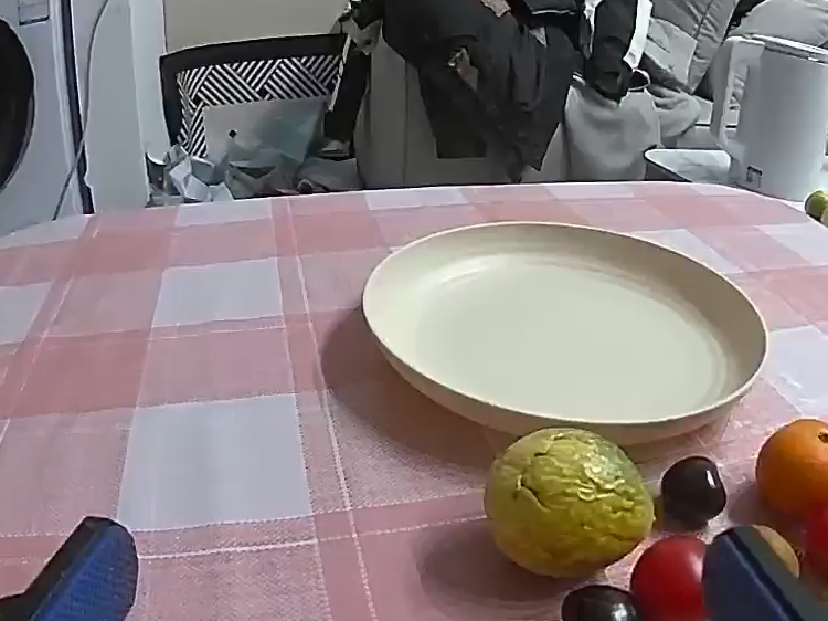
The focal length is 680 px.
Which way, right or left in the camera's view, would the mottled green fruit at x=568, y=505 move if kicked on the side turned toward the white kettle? left
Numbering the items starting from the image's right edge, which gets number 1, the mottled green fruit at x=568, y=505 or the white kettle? the white kettle
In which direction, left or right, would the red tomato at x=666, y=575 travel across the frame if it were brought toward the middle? left
